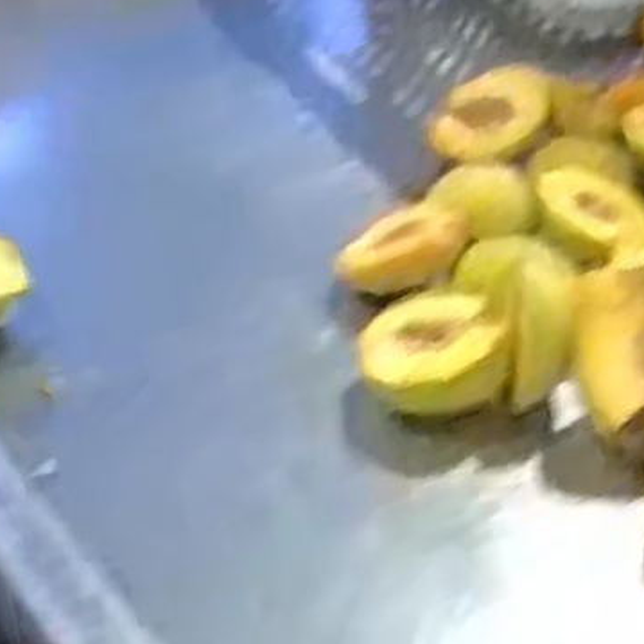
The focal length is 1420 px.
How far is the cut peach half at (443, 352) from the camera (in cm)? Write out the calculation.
Endpoints: (356, 354), (511, 354)
Actual size ≈ 6.3 cm
Size in the image = 511 − 356 = 155 px
Distance from the camera = focal length × actual size / size in the image = 1420 × 6.3 / 155 = 57.7 cm
